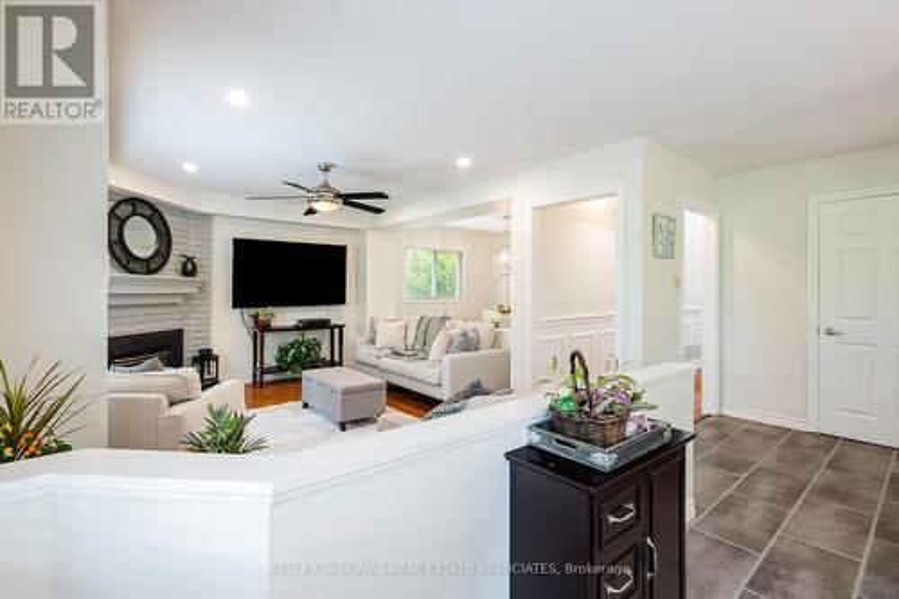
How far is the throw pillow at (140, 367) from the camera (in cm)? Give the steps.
Edge pixels: (109, 370), (163, 363)
True span ~ 35.1 cm
Span in the image = sqrt((163 - 109)**2 + (370 - 363)**2) = 54 px
Focal length ~ 410 px
Distance = focal length * true span / span in the image = 410 * 35.1 / 54 = 266.5 cm
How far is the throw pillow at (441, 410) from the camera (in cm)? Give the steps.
Edge pixels: (425, 415), (466, 405)
True span ~ 20.9 cm
Span in the image = sqrt((466 - 425)**2 + (415 - 405)**2) = 42 px
Distance = focal length * true span / span in the image = 410 * 20.9 / 42 = 204.0 cm
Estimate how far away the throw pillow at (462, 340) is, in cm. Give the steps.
Edge pixels: (452, 340), (479, 340)
True span ~ 31.1 cm
Span in the image = 479 - 452 = 27 px
Distance = focal length * true span / span in the image = 410 * 31.1 / 27 = 472.3 cm
